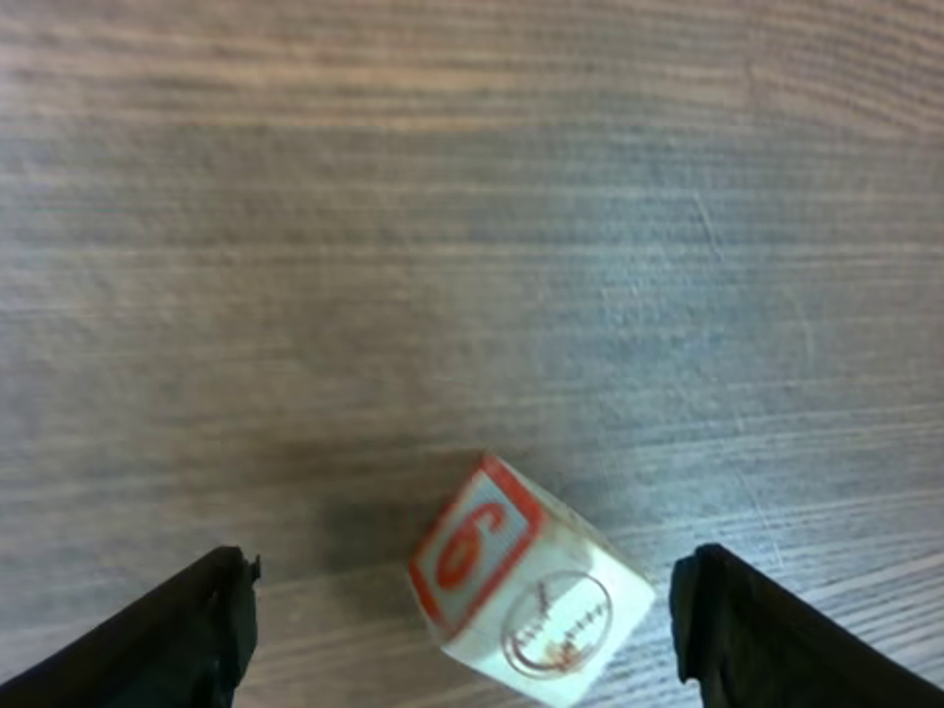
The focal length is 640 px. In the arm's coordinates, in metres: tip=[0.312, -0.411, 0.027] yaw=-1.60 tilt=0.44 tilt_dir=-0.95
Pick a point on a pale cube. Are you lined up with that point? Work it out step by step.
Pale cube: pixel (531, 585)
Going straight down, the gripper lands at: (409, 496)
Offset right in the image ≈ 0.013 m
Offset up in the image ≈ -0.005 m
Image right, in the arm's axes = (cos(yaw), sin(yaw)) = (cos(-1.60), sin(-1.60)) = (-0.029, -1.000)
Image up, in the arm's axes = (-sin(yaw), cos(yaw)) = (1.000, -0.029)
Move = offset right * image right + offset up * image up = 0.013 * (-0.029, -1.000) + (-0.005) * (1.000, -0.029) = (-0.005, -0.013) m
Goal = tip + move = (0.312, -0.411) + (-0.005, -0.013) = (0.307, -0.424) m
Distance to move = sqrt((-0.005)^2 + (-0.013)^2) = 0.014 m
Lined up (within 0.02 m)? 0.014 < 0.02, so yes
